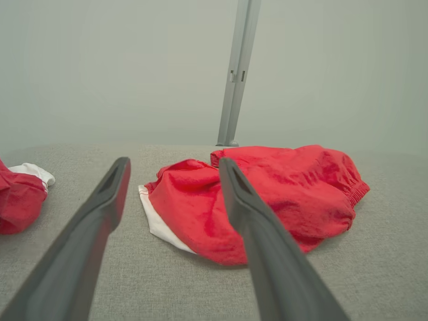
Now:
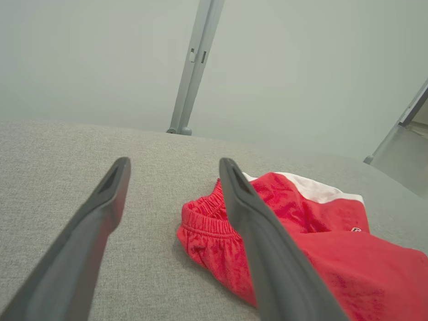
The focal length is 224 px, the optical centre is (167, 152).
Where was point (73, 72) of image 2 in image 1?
[132, 104]
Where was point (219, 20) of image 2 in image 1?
[254, 42]
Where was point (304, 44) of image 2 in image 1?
[342, 49]
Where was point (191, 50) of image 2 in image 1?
[231, 71]
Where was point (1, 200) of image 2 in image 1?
hidden
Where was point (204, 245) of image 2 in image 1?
hidden
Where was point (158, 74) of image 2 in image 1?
[203, 96]
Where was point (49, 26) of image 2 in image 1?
[112, 70]
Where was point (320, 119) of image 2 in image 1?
[373, 120]
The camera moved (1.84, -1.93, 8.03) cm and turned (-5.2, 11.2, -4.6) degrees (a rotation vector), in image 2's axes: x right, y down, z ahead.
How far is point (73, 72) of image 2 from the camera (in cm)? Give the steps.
Same point in image 1: (132, 104)
Lens distortion: small
Without the rotation = (132, 104) rotated by (5.2, -11.2, 4.6) degrees = (89, 74)
Parallax in x = 89 − 73 = 16 px
Pixels from centre = 89 − 167 = -78 px
Depth = (focal length × move right − pixels from centre × move ahead) / parallax = (224 × 1.84 − (-78) × 8.03) / 16 = (412.16 − (-626.34)) / 16 = 1038.5 / 16 = 64.9 cm
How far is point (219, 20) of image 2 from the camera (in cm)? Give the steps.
Same point in image 1: (254, 42)
Lens distortion: small
Without the rotation = (254, 42) rotated by (5.2, -11.2, 4.6) degrees = (219, 29)
Parallax in y = 29 − 20 = 9 px, too small to triangulate
Estimated depth ≈ 64.9 cm
